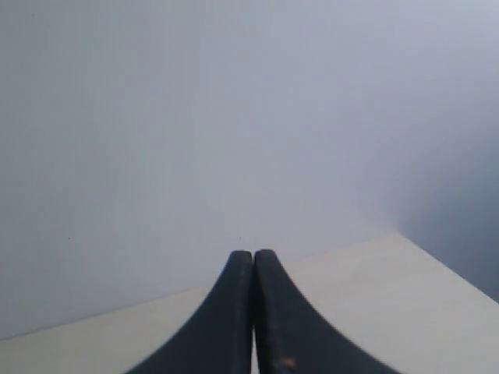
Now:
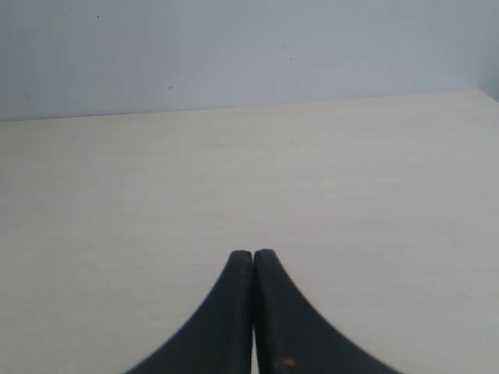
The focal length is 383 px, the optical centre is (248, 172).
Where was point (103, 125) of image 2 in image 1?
[77, 332]
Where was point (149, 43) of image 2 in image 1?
[114, 249]
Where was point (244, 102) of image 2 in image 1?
[205, 279]
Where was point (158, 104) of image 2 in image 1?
[127, 298]
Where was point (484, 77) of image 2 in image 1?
[396, 223]
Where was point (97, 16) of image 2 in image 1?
[67, 237]
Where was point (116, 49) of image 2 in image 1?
[85, 259]
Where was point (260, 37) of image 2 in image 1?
[210, 226]
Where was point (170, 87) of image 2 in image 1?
[136, 281]
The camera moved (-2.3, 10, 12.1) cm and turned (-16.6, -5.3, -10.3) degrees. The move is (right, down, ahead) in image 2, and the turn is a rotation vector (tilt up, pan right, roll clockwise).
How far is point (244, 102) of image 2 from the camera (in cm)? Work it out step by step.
Same point in image 1: (205, 279)
Lens distortion: small
With the camera's turn undone = (205, 279) rotated by (16.6, 5.3, 10.3) degrees = (234, 160)
Disparity in y = 160 - 102 = 58 px
Pixels from centre = 160 - 172 = -12 px
Depth = (focal length * move down - pixels from centre * move ahead) / disparity = (383 * 10 - (-12) * 12.1) / 58 = (3830 - (-145.2)) / 58 = 3975.2 / 58 = 68.5 cm
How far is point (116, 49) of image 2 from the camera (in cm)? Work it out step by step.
Same point in image 1: (85, 259)
Lens distortion: small
With the camera's turn undone = (85, 259) rotated by (16.6, 5.3, 10.3) degrees = (125, 120)
Disparity in y = 120 - 49 = 71 px
Pixels from centre = 120 - 172 = -52 px
Depth = (focal length * move down - pixels from centre * move ahead) / disparity = (383 * 10 - (-52) * 12.1) / 71 = (3830 - (-629.2)) / 71 = 4459.2 / 71 = 62.8 cm
